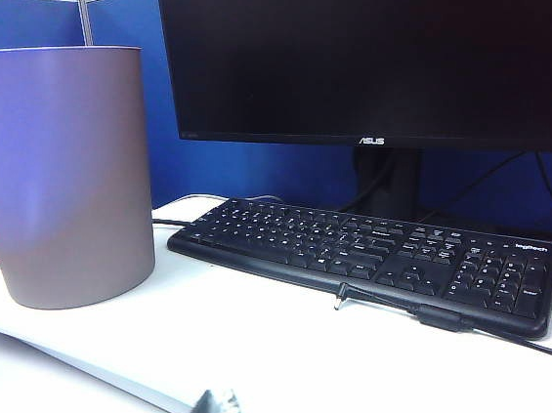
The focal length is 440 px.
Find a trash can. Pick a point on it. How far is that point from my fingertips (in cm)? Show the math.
Where the fingertips would meet: at (217, 396), depth ~ 9.6 cm
Trash can: at (67, 175), depth ~ 42.0 cm
Forward = object depth - fingertip depth = 42.0 - 9.6 = 32.4 cm
Right of the fingertips ~ -17.1 cm
Down from the fingertips ~ -8.2 cm
Total distance = sqrt(forward**2 + right**2 + down**2) = sqrt(32.4**2 + (-17.1)**2 + (-8.2)**2) = 37.5 cm
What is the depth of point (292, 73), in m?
0.545
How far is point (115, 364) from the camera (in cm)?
38.6
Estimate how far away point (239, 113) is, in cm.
61.1
